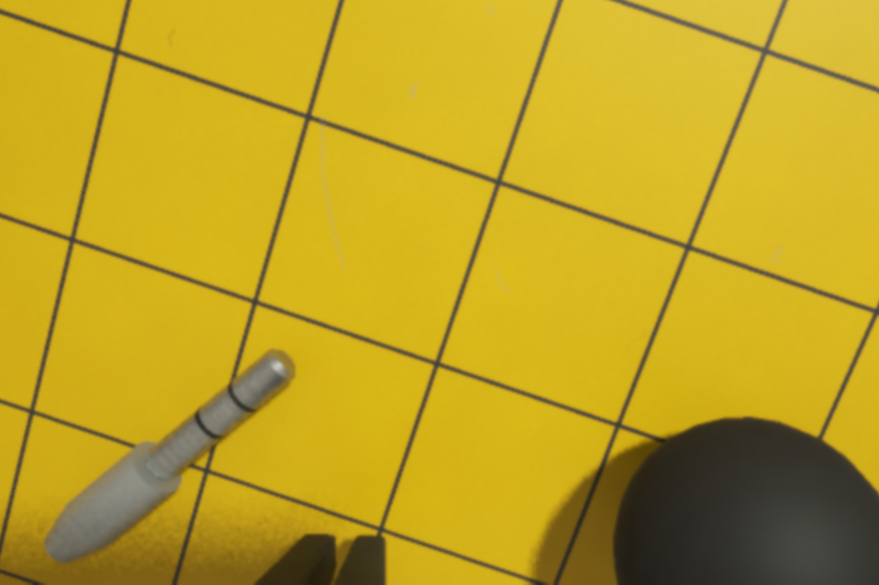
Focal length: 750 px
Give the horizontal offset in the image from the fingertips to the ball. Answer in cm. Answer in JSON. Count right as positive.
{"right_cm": 5.8}
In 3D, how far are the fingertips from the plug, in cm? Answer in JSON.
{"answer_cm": 3.4}
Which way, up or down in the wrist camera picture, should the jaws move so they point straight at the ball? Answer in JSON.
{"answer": "up"}
